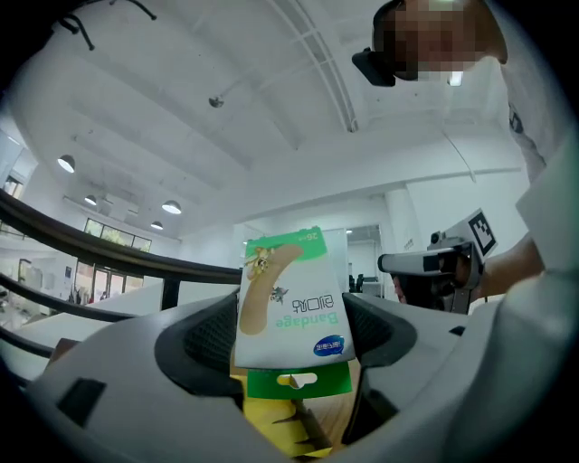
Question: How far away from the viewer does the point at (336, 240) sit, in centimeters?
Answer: 431.9 cm

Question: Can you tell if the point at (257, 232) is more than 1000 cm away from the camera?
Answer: No

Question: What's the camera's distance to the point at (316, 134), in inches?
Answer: 117.9 in

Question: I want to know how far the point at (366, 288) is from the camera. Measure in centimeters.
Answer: 603.3 cm

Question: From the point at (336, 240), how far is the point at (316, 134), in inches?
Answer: 123.7 in

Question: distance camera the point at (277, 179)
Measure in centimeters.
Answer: 336.6 cm

